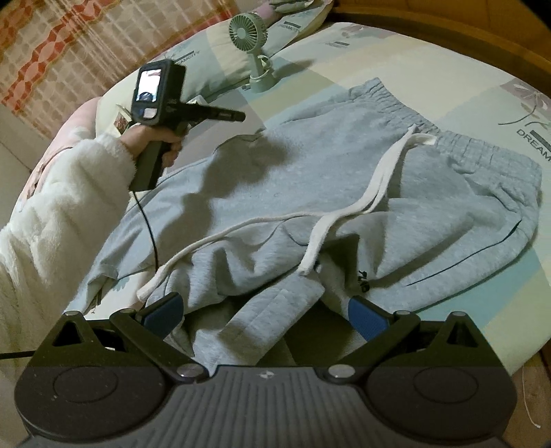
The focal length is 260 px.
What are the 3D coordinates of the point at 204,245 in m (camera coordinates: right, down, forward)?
(-0.049, 0.006, 0.194)

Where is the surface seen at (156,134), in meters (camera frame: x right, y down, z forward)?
(-0.145, -0.134, 0.293)

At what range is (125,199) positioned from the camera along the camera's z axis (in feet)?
0.971

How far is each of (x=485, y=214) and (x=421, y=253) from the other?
3.18 inches

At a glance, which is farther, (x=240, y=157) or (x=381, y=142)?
(x=240, y=157)

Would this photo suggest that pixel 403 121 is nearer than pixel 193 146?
Yes

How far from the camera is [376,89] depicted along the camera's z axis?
324 millimetres

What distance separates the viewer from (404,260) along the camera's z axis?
19.0 cm

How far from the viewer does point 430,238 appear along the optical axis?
7.31 inches

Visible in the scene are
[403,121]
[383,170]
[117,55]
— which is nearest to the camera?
[383,170]

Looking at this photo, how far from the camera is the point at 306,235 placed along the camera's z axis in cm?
19.3

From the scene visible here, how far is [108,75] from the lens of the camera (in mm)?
1602

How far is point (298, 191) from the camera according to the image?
32.1cm

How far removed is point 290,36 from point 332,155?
0.670 metres

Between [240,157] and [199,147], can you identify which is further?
[199,147]

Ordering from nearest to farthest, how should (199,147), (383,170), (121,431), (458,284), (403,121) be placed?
(121,431), (458,284), (383,170), (403,121), (199,147)

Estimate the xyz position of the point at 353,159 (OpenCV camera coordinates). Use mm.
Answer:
(106, -97, 295)

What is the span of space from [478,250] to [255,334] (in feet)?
0.656

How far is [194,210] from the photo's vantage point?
0.409 metres

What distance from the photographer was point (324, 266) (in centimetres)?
19.9

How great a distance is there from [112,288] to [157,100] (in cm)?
35.8

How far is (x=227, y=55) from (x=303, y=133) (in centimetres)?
43.9

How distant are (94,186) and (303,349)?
0.293 meters
